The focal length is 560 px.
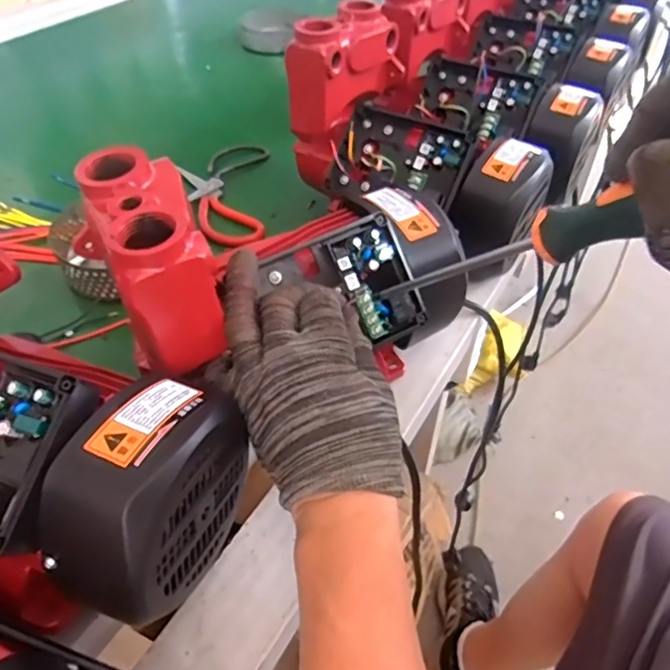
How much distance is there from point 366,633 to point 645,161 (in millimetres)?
228

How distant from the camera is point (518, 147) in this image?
19.98 inches

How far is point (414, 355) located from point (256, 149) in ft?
1.312

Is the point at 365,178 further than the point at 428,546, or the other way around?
the point at 428,546

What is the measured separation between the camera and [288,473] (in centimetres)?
32.1

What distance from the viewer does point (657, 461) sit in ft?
4.055

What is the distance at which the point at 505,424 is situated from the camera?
1.309 meters

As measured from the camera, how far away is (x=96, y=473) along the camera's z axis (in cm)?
26.2

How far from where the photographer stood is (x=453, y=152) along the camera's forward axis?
0.490 meters

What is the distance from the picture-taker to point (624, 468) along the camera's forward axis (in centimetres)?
123.2

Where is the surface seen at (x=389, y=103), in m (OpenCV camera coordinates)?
(0.063, -0.270, 0.655)

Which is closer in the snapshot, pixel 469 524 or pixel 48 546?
pixel 48 546

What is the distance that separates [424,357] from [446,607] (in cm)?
69.0

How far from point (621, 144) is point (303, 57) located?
362 mm

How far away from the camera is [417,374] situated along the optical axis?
480 mm

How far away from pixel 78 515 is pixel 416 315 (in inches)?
9.59

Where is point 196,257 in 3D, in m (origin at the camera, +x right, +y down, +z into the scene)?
(-0.074, -0.041, 0.298)

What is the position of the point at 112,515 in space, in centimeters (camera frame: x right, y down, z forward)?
(-10.2, 8.3, 25.8)

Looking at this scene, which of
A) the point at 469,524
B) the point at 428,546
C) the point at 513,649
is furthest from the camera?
the point at 469,524

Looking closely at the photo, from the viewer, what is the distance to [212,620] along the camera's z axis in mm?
347

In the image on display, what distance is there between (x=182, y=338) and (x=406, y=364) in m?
0.217

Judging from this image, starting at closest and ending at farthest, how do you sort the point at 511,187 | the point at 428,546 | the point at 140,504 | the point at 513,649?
the point at 140,504 → the point at 511,187 → the point at 513,649 → the point at 428,546

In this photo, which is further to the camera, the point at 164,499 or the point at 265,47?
the point at 265,47
